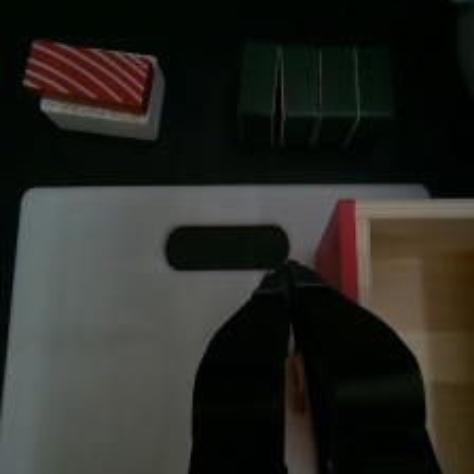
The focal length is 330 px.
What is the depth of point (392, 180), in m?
0.22
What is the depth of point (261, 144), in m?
0.22
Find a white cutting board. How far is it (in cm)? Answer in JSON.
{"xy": [108, 341], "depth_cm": 20.2}
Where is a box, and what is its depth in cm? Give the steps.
Location: (299, 77)
Edges: (282, 96), (316, 96)
Span in the image = 316 - 282 = 34 px
Physical span ≈ 2.0 cm
Depth = focal length × physical span / span in the image = 330 × 2.0 / 34 = 19.4 cm
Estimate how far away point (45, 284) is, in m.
0.21
